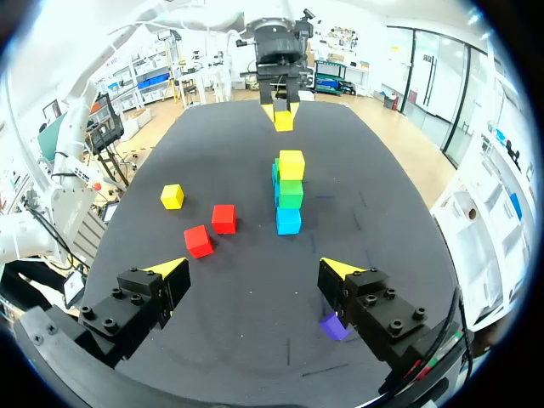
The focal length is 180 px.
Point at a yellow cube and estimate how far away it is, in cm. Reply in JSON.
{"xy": [172, 195], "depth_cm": 27.1}
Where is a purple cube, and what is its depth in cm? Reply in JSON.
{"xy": [331, 325], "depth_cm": 14.1}
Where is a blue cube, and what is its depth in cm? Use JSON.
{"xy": [287, 217], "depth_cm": 23.8}
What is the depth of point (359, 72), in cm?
331.3
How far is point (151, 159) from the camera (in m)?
0.405
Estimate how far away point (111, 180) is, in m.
0.564
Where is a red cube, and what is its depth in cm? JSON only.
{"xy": [223, 218], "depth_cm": 24.0}
